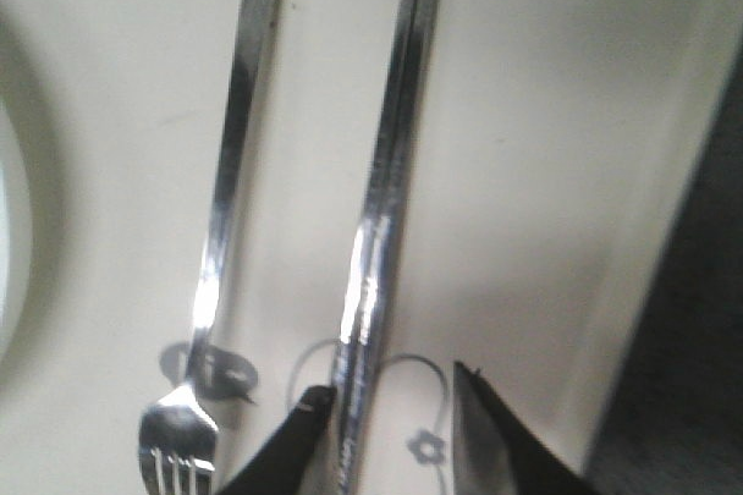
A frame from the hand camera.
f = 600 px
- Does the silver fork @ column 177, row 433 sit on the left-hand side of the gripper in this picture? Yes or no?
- yes
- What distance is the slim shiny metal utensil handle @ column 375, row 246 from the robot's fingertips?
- 0.066 m
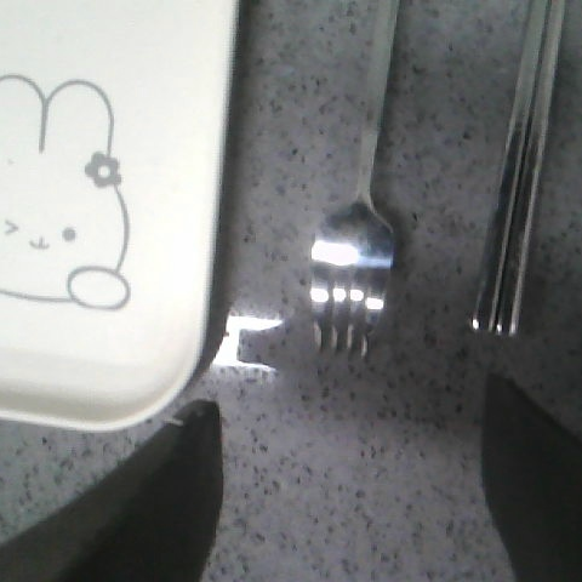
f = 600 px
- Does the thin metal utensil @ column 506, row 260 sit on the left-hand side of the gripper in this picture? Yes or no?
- no
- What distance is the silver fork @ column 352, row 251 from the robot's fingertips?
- 0.086 m
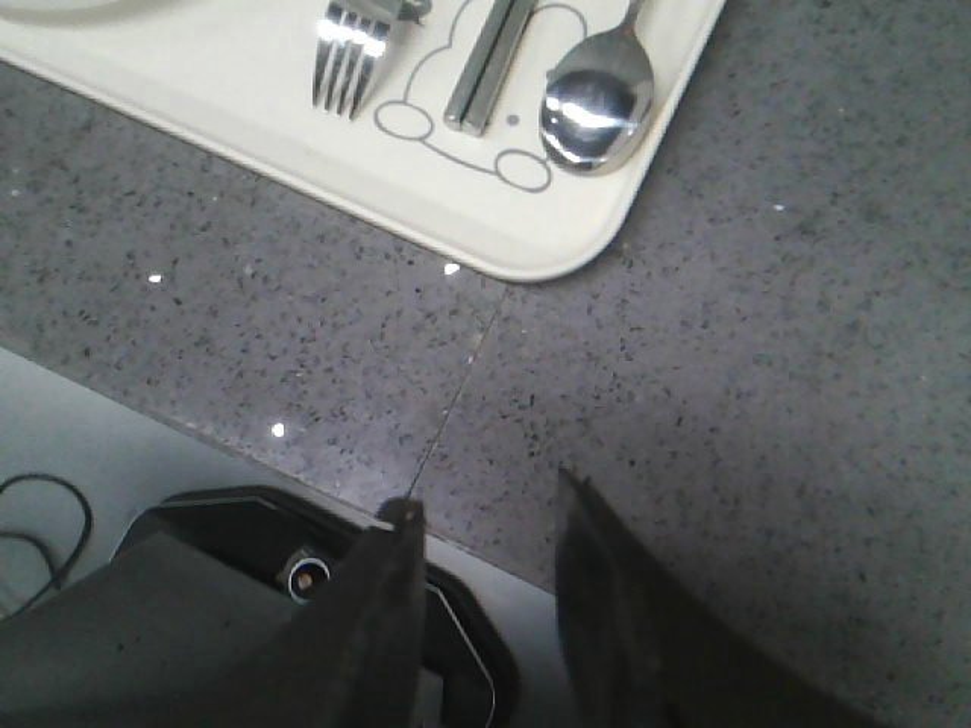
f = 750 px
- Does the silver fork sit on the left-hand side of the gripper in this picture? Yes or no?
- yes
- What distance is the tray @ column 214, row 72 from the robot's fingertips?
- 0.231 m
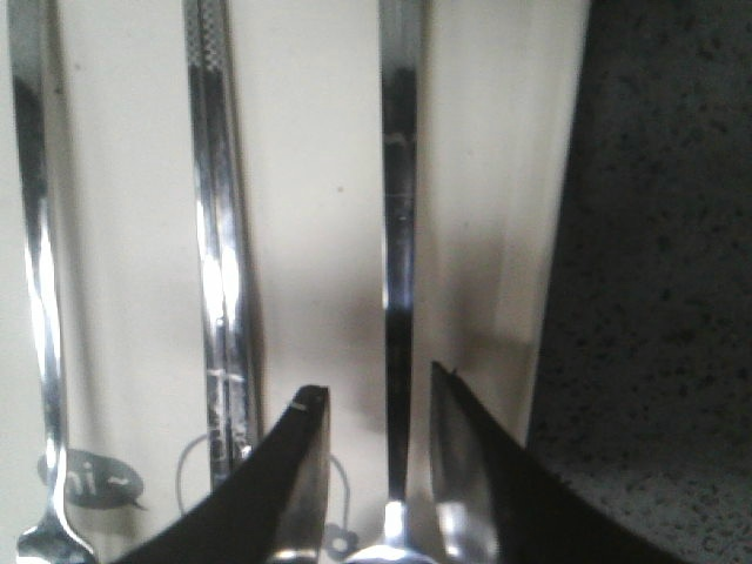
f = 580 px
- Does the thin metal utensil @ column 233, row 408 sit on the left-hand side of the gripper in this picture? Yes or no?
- yes
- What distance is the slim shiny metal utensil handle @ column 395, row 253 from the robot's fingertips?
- 0.038 m
